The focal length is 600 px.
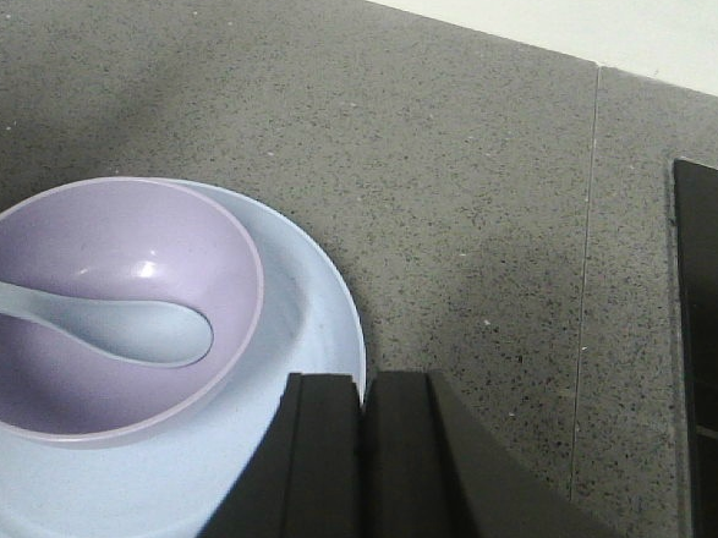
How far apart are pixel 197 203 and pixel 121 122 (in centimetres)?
15.0

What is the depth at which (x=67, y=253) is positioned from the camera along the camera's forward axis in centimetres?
31.0

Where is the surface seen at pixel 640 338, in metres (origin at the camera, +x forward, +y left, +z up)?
(0.357, -0.165, -0.040)

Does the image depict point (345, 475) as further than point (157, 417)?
No

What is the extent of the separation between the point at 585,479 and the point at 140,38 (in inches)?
16.99

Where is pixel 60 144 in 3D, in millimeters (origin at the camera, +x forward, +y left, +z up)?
(391, 192, 80)

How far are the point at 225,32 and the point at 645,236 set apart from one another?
0.352 meters

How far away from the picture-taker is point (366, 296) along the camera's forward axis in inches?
13.72

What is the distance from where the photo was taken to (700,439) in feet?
1.040

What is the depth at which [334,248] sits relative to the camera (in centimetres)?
36.6

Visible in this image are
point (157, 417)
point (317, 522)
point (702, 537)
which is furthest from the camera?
point (702, 537)

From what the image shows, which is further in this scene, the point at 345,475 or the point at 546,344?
the point at 546,344

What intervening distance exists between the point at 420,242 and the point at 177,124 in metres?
0.187

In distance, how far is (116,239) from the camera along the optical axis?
0.317 meters

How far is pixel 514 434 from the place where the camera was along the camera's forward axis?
311 millimetres

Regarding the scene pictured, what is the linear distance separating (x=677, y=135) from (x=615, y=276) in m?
0.171

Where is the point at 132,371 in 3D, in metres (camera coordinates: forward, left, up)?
(0.298, 0.110, -0.050)

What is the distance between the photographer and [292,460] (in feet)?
0.286

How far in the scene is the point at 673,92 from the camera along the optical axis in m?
0.513

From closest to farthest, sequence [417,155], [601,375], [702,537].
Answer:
[702,537] < [601,375] < [417,155]

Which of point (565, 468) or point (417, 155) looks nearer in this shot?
point (565, 468)

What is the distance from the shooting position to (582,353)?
0.345 meters

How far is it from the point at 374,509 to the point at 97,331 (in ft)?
0.829
